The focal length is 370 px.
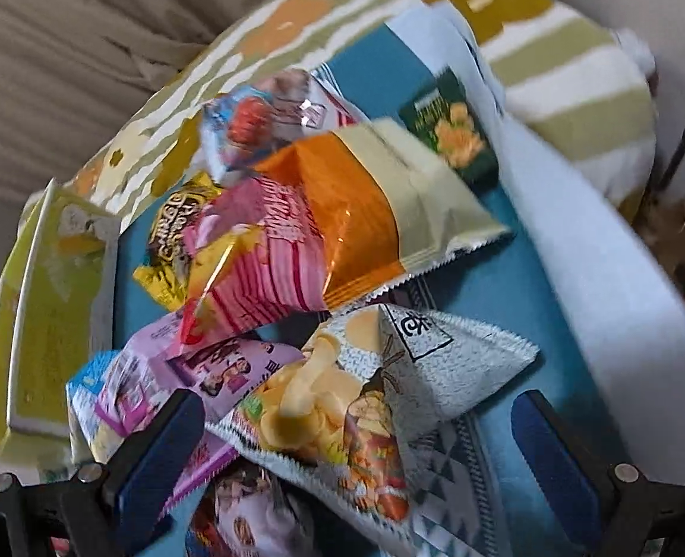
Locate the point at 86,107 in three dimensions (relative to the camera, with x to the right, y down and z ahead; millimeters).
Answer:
(-1076, -720, 1126)

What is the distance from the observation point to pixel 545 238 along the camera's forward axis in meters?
0.138

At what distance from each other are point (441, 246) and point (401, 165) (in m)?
0.042

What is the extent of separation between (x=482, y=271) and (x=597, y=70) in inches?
16.59

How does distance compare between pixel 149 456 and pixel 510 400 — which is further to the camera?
pixel 510 400

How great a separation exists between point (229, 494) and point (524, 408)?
0.127 meters

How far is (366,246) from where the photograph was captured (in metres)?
0.152

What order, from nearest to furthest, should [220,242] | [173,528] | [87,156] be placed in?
[220,242]
[173,528]
[87,156]

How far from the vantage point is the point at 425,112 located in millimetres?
223

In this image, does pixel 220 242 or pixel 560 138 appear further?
pixel 560 138

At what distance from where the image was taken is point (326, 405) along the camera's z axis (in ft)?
0.391

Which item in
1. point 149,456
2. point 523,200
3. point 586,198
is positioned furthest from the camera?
point 523,200

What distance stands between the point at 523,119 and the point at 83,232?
0.556 m

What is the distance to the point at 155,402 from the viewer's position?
15.2 cm

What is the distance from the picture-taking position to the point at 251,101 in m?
0.214

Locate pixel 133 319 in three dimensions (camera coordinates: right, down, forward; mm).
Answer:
(-217, 41, 332)

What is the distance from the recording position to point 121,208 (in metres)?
0.905

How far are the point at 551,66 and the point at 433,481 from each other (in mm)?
515

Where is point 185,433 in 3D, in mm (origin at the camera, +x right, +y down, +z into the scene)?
(-45, 43, 90)

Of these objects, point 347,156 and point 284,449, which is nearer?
point 284,449

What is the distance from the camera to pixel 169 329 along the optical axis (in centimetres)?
18.2

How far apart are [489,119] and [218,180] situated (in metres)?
0.156

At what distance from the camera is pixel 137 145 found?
0.979 metres
